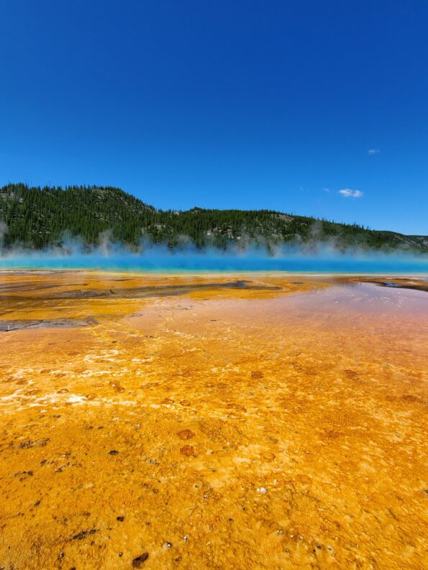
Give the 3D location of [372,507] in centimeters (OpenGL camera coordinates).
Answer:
(130, -185, -261)

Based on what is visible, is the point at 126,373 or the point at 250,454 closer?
the point at 250,454

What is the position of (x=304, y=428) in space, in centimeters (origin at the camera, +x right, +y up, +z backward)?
(108, -175, -373)

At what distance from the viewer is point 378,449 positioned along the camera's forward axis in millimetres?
3398

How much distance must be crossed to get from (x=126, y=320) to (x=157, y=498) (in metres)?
7.40

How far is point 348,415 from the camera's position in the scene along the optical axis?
4.07m

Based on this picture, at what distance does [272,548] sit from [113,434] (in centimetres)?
202

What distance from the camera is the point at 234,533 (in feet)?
7.49

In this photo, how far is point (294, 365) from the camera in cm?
585

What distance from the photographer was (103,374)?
16.5ft

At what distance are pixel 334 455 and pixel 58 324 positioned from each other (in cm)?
832

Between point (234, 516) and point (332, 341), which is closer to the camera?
point (234, 516)

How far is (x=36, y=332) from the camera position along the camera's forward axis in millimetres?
7866

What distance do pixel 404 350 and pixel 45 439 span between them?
7149 mm

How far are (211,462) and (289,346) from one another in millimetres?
4390

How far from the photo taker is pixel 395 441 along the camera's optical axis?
11.7ft

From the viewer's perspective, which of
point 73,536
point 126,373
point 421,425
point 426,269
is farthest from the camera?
point 426,269

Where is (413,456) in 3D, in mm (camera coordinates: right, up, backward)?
(2085, -1808, -3318)

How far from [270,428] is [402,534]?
150 centimetres

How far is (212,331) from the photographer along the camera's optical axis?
8.37 meters

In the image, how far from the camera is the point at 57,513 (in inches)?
93.4

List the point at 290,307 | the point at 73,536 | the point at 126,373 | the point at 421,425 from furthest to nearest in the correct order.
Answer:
the point at 290,307
the point at 126,373
the point at 421,425
the point at 73,536

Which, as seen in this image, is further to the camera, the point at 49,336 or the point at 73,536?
the point at 49,336
